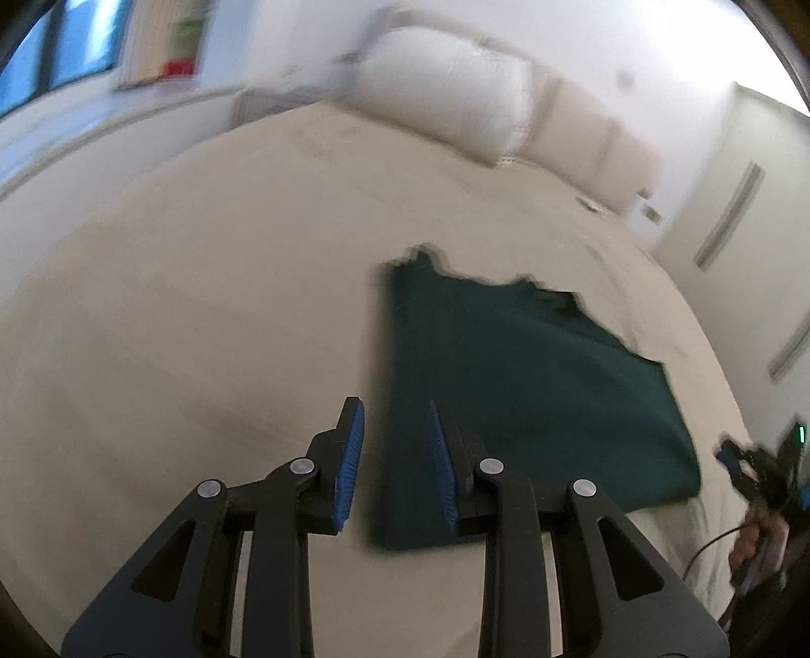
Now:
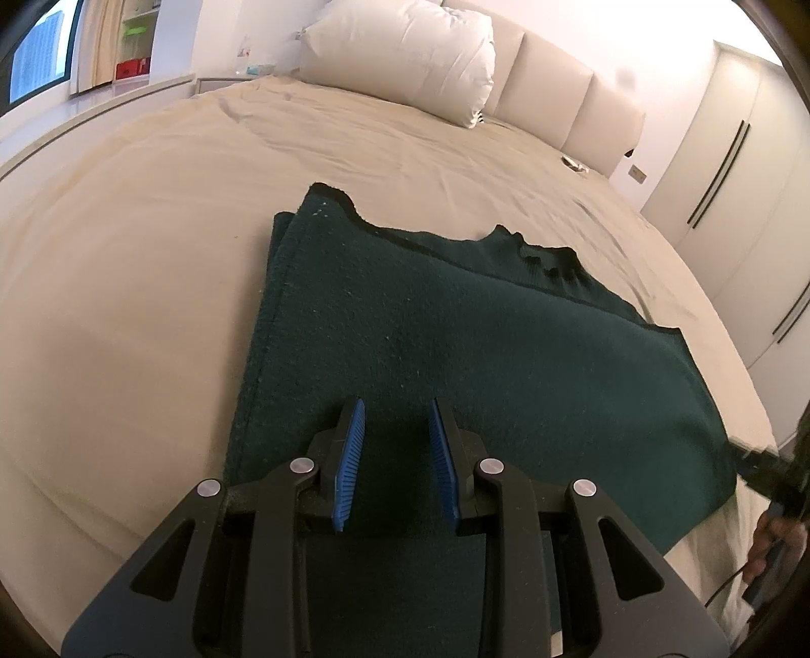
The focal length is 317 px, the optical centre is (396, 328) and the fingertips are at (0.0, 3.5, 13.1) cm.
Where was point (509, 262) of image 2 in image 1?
[518, 299]
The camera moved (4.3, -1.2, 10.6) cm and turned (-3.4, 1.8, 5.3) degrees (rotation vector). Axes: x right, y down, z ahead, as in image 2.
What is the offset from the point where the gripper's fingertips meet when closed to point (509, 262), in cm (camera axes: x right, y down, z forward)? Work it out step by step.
In image 1: (518, 299)
Lens distortion: small
Corrected for the turn = (518, 299) rotated by (3.4, -1.8, -5.3) degrees = (504, 270)
Shift in y = 270 - 262 = 8 px, too small to triangulate
Depth by eye ≈ 25.4 cm
Right of the camera ≈ 9.7 cm
Down from the camera ≈ -5.6 cm
Offset = (right, down, depth) - fingertips = (9.7, -5.6, 25.4) - (0.0, 3.5, 13.1) = (9.7, -9.1, 12.3) cm
Would closing now pinch that exact spot? no
